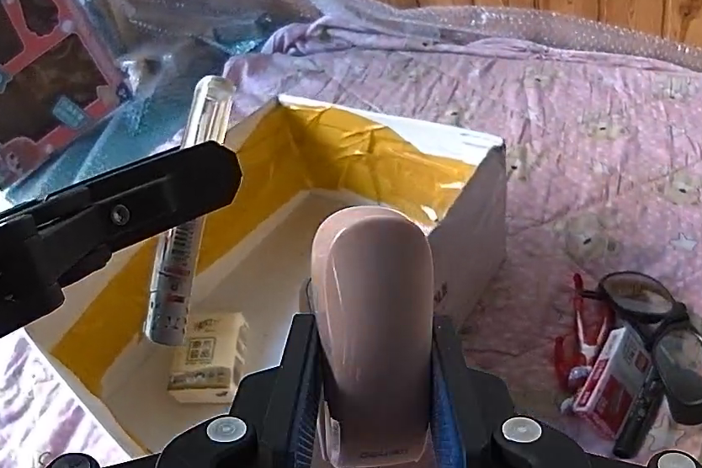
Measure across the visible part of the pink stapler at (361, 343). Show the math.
Real span ≈ 2.4 cm
Edge pixels: (319, 343), (432, 343)
Apparent span = 432 − 319 = 113 px
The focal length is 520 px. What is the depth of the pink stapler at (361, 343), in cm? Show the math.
Distance from the camera = focal length × real span / apparent span = 520 × 2.4 / 113 = 11.0 cm
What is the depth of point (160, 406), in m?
0.365
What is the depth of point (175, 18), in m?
0.863
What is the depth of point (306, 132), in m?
0.481
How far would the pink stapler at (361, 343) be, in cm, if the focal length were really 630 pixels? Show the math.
Distance from the camera = focal length × real span / apparent span = 630 × 2.4 / 113 = 13.4 cm
